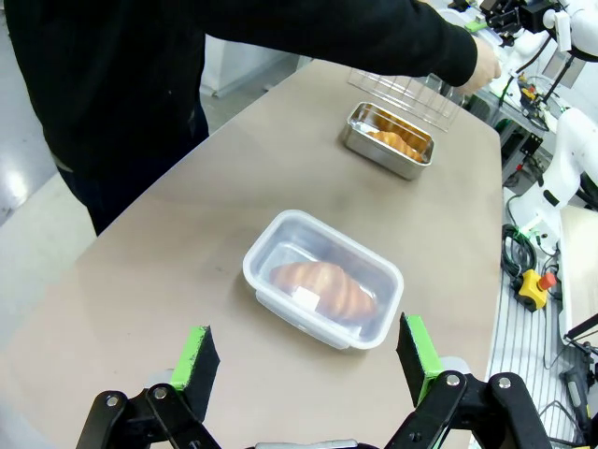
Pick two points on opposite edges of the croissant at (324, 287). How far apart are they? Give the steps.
Actual span ≈ 13.4 cm
Edges: (287, 264), (372, 316)
Apparent span = √((372 − 287)² + (316 − 264)²) = 100 px
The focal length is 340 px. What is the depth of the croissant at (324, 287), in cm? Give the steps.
Distance = focal length × actual span / apparent span = 340 × 13.4 / 100 = 45.6 cm
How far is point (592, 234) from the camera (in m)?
0.94
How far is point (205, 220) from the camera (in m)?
0.49
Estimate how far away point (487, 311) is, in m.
0.52
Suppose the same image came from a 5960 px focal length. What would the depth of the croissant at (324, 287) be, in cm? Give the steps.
Distance = focal length × actual span / apparent span = 5960 × 13.4 / 100 = 798.6 cm
